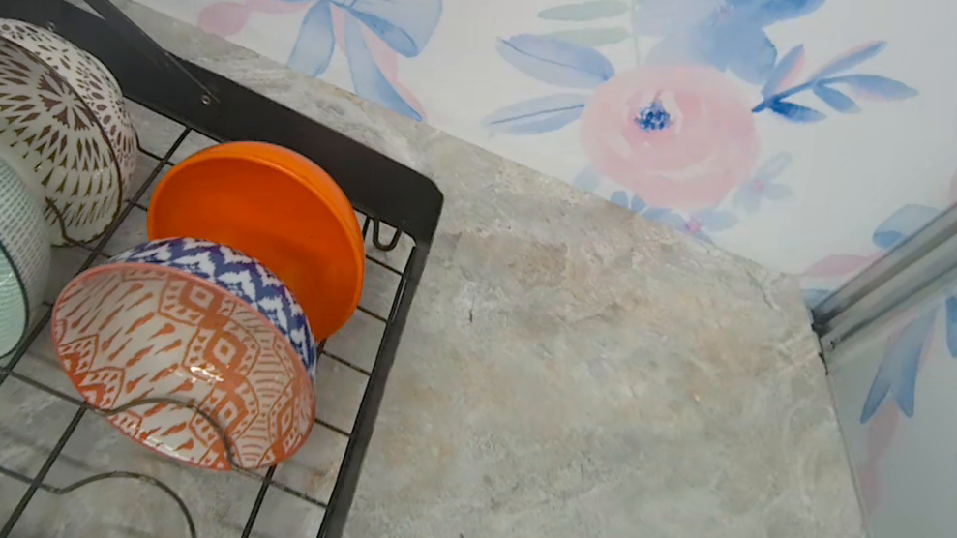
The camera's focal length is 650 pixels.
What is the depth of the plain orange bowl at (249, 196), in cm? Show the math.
Physical size ≈ 10.3 cm
Edges: (175, 165), (363, 280)
Apparent size = √((363 - 175)² + (280 - 165)²) = 220 px
Depth = focal length · physical size / apparent size = 650 · 10.3 / 220 = 30.4 cm
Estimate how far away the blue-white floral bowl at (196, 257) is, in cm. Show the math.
Physical size ≈ 7.3 cm
Edges: (150, 241), (311, 335)
Apparent size = √((311 - 150)² + (335 - 241)²) = 186 px
Depth = focal length · physical size / apparent size = 650 · 7.3 / 186 = 25.5 cm
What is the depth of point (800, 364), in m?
0.525
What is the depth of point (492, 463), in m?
0.380
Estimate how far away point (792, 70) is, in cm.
45.9
